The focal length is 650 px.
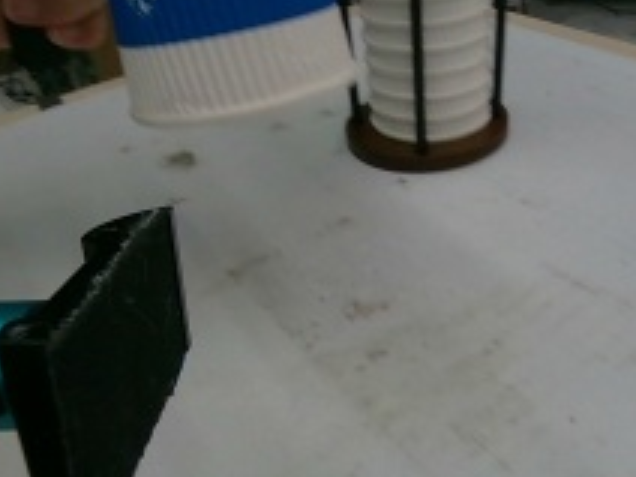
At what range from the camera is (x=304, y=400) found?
25.7 cm

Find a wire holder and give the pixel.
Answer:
[427,133]

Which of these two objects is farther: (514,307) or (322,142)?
(322,142)

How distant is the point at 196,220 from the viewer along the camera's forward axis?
0.384 metres

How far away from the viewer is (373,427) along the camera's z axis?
240 mm

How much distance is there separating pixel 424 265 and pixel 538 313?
0.063 m

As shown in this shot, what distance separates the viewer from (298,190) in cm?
39.7

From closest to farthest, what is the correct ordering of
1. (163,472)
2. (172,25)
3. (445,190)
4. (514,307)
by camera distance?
(172,25) → (163,472) → (514,307) → (445,190)

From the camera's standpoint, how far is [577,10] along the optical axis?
2.569 m

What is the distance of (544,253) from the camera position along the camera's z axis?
0.312 meters

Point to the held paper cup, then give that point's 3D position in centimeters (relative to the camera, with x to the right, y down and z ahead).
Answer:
(226, 13), at (-2.5, -6.2, 18.7)

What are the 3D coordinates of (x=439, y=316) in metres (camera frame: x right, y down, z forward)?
(0.055, 0.035, 0.286)

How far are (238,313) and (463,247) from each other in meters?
0.116

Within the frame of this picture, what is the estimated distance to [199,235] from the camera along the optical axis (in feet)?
1.211

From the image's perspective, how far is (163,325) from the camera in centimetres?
10.4

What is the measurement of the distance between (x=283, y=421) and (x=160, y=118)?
0.122 meters

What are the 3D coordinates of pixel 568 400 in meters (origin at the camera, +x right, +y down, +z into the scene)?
(0.095, 0.061, 0.237)

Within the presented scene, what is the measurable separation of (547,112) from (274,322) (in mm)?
257

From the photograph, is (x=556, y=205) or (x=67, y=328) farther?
(x=556, y=205)
